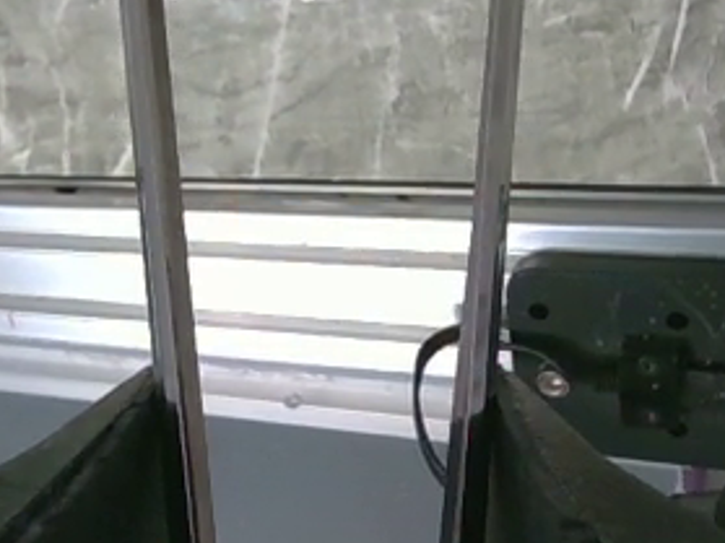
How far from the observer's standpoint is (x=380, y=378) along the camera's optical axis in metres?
0.36

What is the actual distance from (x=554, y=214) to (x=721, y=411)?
0.258 ft

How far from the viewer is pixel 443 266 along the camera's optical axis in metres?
0.32

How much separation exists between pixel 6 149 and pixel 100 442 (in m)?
0.28

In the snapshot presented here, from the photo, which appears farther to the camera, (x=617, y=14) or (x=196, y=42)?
(x=196, y=42)

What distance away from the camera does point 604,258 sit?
0.30m

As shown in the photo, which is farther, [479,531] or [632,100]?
[632,100]

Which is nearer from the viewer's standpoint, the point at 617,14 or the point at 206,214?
the point at 617,14

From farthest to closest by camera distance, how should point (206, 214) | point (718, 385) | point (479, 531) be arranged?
point (206, 214) → point (718, 385) → point (479, 531)

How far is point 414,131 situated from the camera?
30.0 cm

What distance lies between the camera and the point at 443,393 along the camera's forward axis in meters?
0.35

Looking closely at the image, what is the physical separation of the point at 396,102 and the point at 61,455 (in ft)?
0.68

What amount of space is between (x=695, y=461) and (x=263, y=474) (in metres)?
0.17

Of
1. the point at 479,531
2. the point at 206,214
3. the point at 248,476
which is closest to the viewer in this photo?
the point at 479,531

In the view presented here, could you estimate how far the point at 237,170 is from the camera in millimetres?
330

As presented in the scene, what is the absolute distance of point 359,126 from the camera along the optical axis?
1.003 ft

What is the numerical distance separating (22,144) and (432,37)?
0.16 m

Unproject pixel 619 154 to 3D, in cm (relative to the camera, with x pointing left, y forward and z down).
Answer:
(-7.1, 28.2, -3.2)

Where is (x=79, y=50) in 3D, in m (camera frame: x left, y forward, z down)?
(0.091, 0.327, -0.071)

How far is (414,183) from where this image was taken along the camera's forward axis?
12.21 inches

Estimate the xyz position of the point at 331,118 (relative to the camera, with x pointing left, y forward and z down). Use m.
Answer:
(0.009, 0.308, -0.046)

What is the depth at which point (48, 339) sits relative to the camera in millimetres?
406

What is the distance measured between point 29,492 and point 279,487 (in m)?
0.32
